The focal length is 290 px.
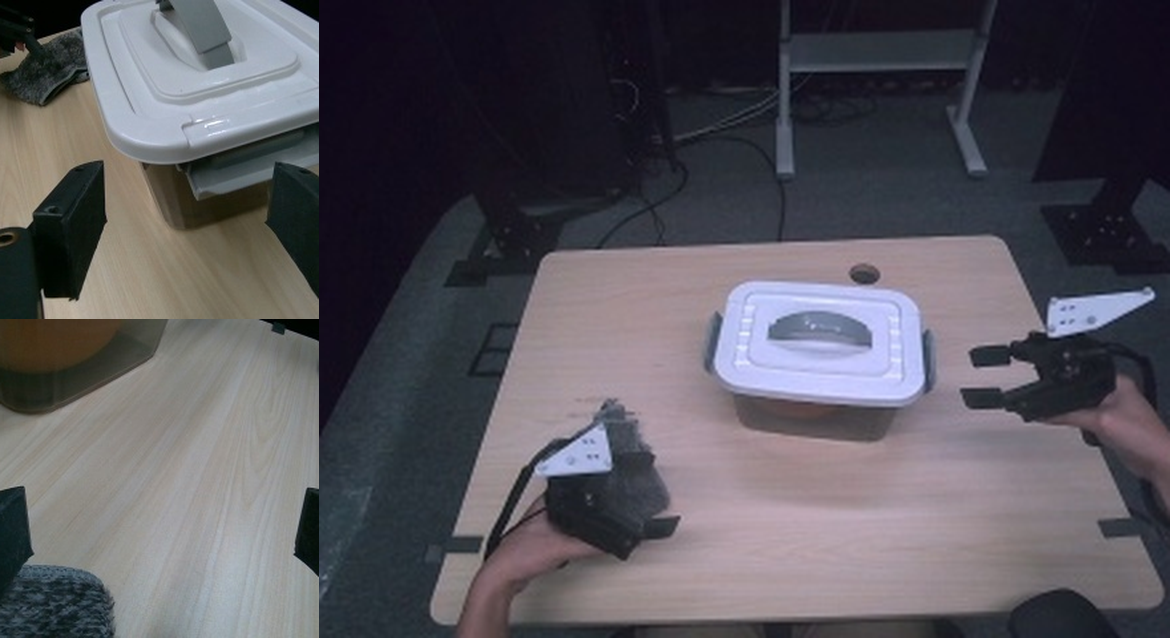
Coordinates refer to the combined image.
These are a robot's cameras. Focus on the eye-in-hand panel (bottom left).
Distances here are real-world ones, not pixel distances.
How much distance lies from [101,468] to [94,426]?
1.80 inches

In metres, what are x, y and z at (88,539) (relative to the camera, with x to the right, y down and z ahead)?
(-0.040, 0.034, 0.160)

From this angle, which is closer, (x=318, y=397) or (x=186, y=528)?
(x=186, y=528)

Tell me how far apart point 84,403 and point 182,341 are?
0.652 ft

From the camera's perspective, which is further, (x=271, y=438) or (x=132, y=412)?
(x=271, y=438)

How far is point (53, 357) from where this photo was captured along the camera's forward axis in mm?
194

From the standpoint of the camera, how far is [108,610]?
0.124 m

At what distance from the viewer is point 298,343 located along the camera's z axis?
0.465 meters

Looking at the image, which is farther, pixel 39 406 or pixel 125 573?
pixel 39 406

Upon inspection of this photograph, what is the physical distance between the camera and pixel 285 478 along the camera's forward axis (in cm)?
23.7

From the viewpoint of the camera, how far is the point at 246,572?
0.564 ft

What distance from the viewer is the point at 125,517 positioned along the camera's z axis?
17.6 centimetres

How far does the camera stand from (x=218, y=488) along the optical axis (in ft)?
0.696

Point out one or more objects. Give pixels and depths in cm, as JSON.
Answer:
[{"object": "gray knitted cloth", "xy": [47, 609], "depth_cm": 11.4}]

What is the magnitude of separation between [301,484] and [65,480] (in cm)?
18.1

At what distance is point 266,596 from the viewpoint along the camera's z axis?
0.165 meters

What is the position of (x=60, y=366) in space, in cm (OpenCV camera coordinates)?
(-7.2, -8.2, 20.5)

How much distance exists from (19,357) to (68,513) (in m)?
0.108
